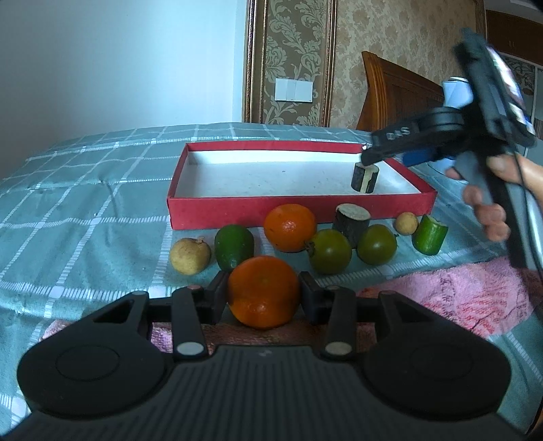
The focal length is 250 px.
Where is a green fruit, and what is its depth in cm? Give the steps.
Location: (234, 245)
Edge pixels: (215, 257), (251, 232)
Size in the image = √((251 − 215)² + (257 − 232)²) = 44 px
Physical size ≈ 3.3 cm
Depth = focal length × physical size / size in the image = 250 × 3.3 / 44 = 18.8 cm
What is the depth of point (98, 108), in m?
0.719
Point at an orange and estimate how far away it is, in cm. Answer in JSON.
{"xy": [263, 291], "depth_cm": 12.6}
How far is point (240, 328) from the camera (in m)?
0.131
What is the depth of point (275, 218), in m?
0.202
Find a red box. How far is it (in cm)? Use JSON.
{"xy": [237, 212], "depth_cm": 22.6}
